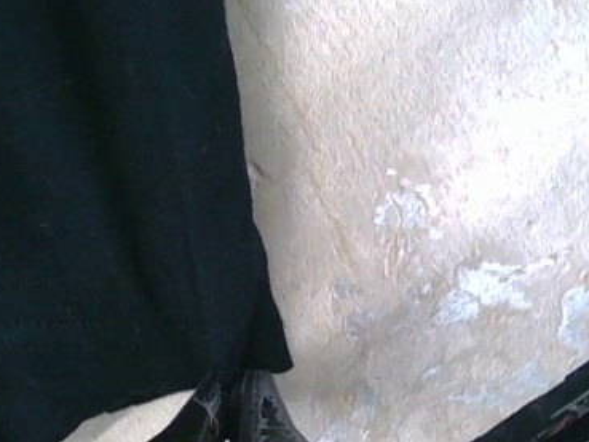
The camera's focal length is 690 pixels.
What's the distance from my viewpoint to the spot at pixel (x=356, y=109), in meters? Answer in a sentence.
Answer: The scene depth at the spot at pixel (x=356, y=109) is 0.133m.
What's the distance from my viewpoint to the spot at pixel (x=99, y=185), in meters? Answer in a sentence.
Answer: The scene depth at the spot at pixel (x=99, y=185) is 0.137m.
What's the distance from my viewpoint to the spot at pixel (x=249, y=71), in meters? Answer in a sentence.
Answer: The scene depth at the spot at pixel (x=249, y=71) is 0.132m.
What's the distance from my viewpoint to the spot at pixel (x=109, y=340), in meters? Answer in a sentence.
Answer: The scene depth at the spot at pixel (x=109, y=340) is 0.145m.
What's the distance from my viewpoint to the spot at pixel (x=465, y=372), in meters? Answer in a sentence.
Answer: The scene depth at the spot at pixel (x=465, y=372) is 0.148m.
What's the distance from my viewpoint to the spot at pixel (x=15, y=396), in meters? Answer in a sentence.
Answer: The scene depth at the spot at pixel (x=15, y=396) is 0.147m.
Quick one: depth of the spot at pixel (x=173, y=179), in meters? Answer in a sentence.
Answer: Along the camera's viewing axis, the spot at pixel (x=173, y=179) is 0.133m out.
